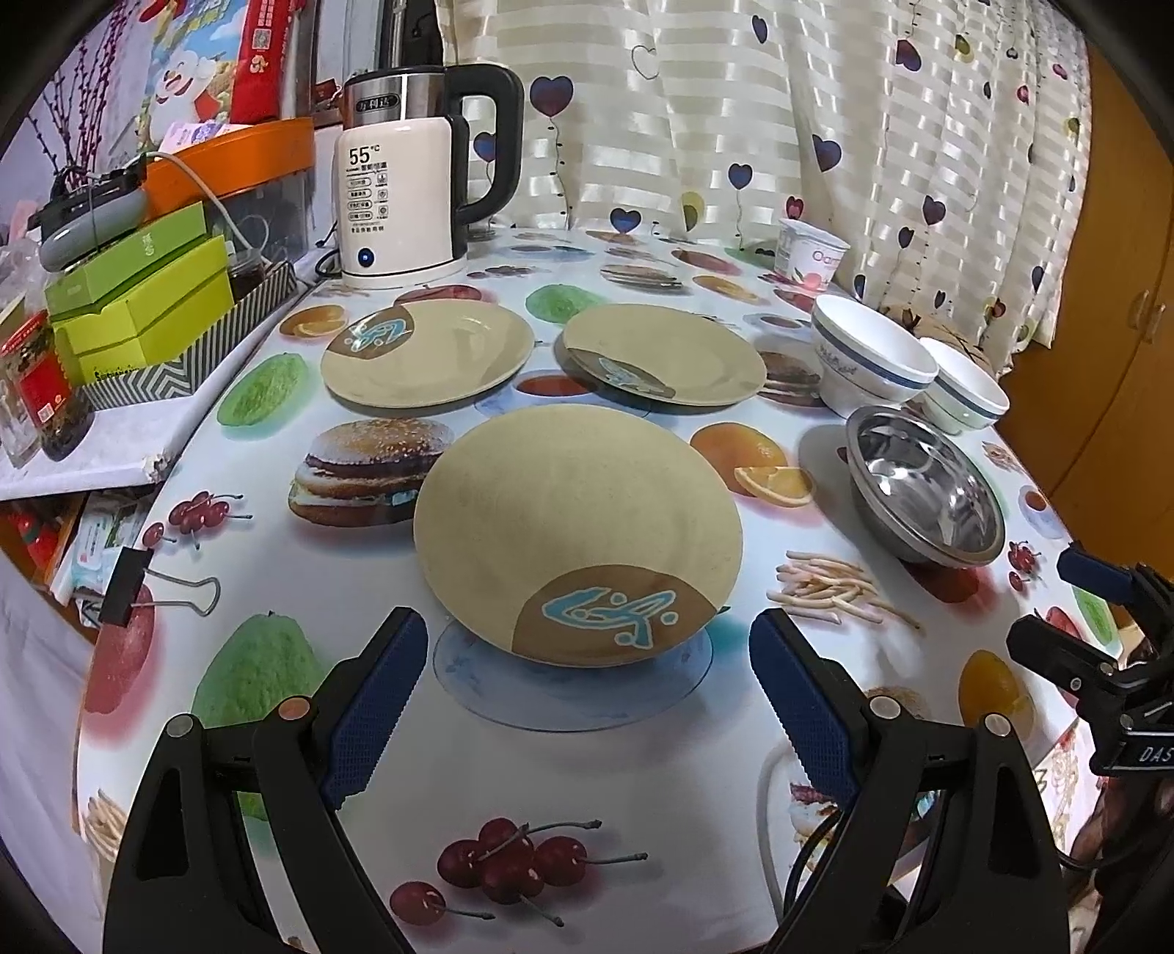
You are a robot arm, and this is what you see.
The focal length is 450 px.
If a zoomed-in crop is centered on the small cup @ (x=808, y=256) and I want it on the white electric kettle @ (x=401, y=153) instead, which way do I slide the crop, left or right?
left
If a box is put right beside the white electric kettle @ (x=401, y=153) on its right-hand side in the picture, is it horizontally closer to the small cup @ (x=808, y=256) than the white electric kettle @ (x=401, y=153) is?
yes
